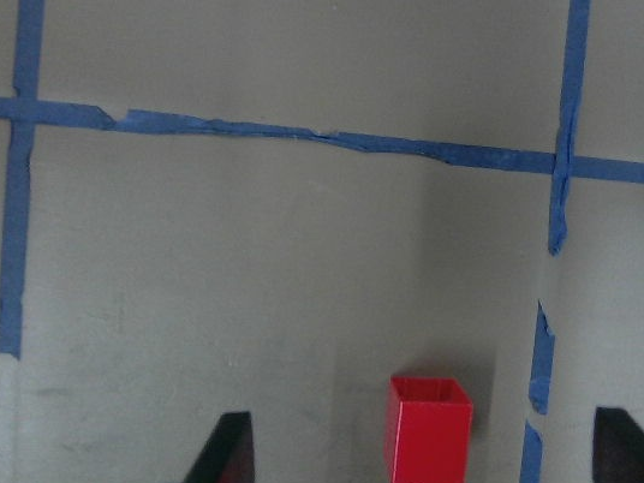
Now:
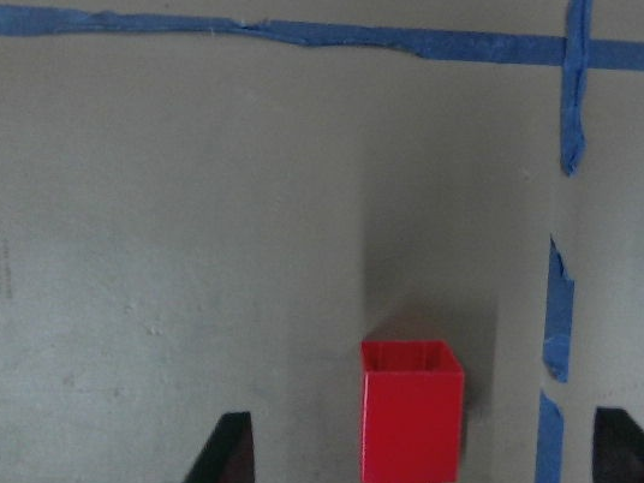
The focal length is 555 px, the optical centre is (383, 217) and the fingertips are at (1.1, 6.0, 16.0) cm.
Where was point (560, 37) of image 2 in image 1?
[551, 153]
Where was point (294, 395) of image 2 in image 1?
[337, 418]
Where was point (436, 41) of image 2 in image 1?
[460, 152]
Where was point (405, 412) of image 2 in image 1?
[428, 433]
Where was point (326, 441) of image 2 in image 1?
[358, 455]
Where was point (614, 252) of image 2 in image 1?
[586, 315]
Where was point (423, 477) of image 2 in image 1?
out of view
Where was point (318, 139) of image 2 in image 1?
[368, 221]
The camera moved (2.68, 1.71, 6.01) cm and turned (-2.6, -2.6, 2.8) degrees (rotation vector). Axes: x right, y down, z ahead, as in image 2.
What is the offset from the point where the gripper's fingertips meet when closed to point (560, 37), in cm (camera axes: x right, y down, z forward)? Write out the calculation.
Same point in image 1: (551, 153)
Lens distortion: small
Corrected for the turn = (551, 153) rotated by (2.6, 2.6, -2.8) degrees = (576, 117)
Parallax in y = 117 − 37 = 80 px
Pixels from centre = 117 − 217 = -100 px
Depth = (focal length × move down − pixels from centre × move ahead) / parallax = (555 × 1.71 − (-100) × 6.01) / 80 = (949.05 − (-601)) / 80 = 1550.05 / 80 = 19.4 cm
Right of the camera = (x − centre x) × depth / focal length = (560 − 383) × 19.4 / 555 = 6.2 cm
Down from the camera = (y − centre y) × depth / focal length = (37 − 217) × 19.4 / 555 = -6.3 cm
From the fingertips = (right, down, depth) − fingertips = (6.2, -6.3, 19.4) − (1.1, 6.0, 16.0) = (5.1, -12.3, 3.4) cm
Between the fingers? no
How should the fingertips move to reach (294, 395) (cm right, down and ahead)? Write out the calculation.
Same point in image 1: (337, 418)
Lens distortion: small
Corrected for the turn = (337, 418) rotated by (2.6, 2.6, -2.8) degrees = (372, 391)
Parallax in x = 372 − 294 = 78 px
Pixels from centre = 372 − 383 = -11 px
Depth = (focal length × move right − pixels from centre × move ahead) / parallax = (555 × 2.68 − (-11) × 6.01) / 78 = (1487.4 − (-66.11)) / 78 = 1553.51 / 78 = 19.9 cm
Right of the camera = (x − centre x) × depth / focal length = (294 − 383) × 19.9 / 555 = -3.2 cm
Down from the camera = (y − centre y) × depth / focal length = (395 − 217) × 19.9 / 555 = 6.4 cm
From the fingertips = (right, down, depth) − fingertips = (-3.2, 6.4, 19.9) − (1.1, 6.0, 16.0) = (-4.3, 0.4, 3.9) cm
Between the fingers? no
